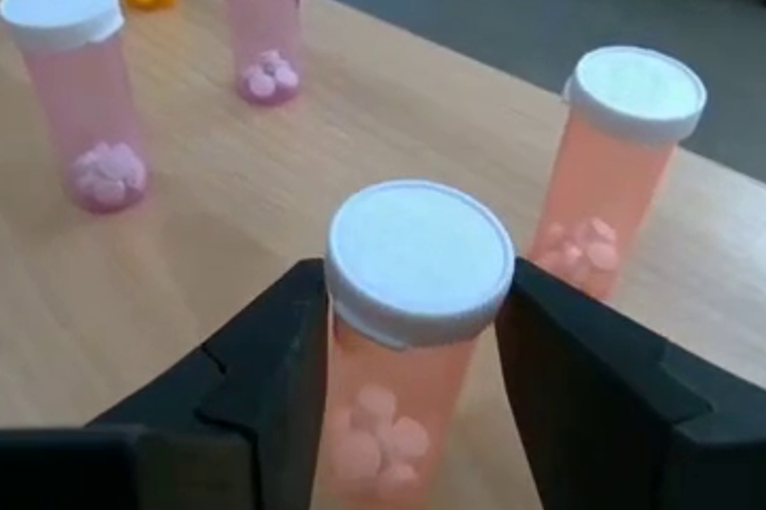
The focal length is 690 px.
**After rotating the image 180 degrees, would the pink bottle @ 58,11 be shown lower than the salmon-pink bottle @ 631,92?**
yes

**Camera's view: is rightward or leftward the way to push the salmon-pink bottle @ 631,92 so it ends up touching the pink bottle @ 58,11?**
leftward

**If a divider is placed between the pink bottle @ 58,11 and the salmon-pink bottle @ 631,92, on which side of it in the image does the salmon-pink bottle @ 631,92 end up, right or left?**
right

